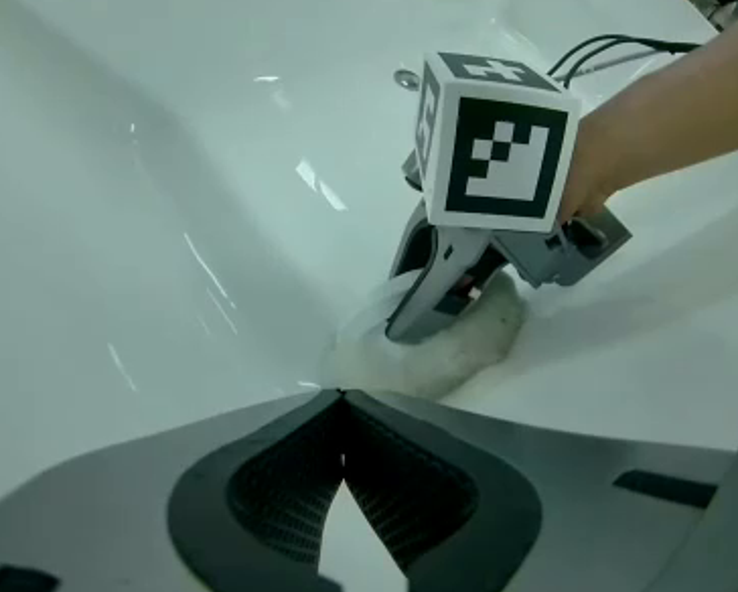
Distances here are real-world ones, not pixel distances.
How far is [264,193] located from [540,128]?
321 mm

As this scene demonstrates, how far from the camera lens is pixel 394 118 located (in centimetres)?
46.9

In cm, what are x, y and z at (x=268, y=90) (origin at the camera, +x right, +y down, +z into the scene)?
(-15.7, -32.7, 40.1)

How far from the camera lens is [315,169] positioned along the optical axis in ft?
1.276

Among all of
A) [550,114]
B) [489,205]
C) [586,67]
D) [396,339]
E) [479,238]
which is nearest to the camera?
[550,114]

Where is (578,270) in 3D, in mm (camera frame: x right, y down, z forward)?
(148, -14, 197)

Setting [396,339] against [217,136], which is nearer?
[396,339]

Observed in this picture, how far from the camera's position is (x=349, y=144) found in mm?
421

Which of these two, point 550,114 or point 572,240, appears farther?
point 572,240

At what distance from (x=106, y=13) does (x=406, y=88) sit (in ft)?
1.666

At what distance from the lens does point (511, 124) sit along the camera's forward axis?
0.364ft

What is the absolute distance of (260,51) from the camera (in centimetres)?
36.3

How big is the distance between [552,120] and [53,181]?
38.4 centimetres

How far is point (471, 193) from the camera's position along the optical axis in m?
0.133

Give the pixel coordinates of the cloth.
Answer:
[457, 345]

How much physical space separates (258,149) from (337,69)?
9.99 inches

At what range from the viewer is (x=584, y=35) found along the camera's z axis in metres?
0.618

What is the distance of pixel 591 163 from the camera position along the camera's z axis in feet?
0.489
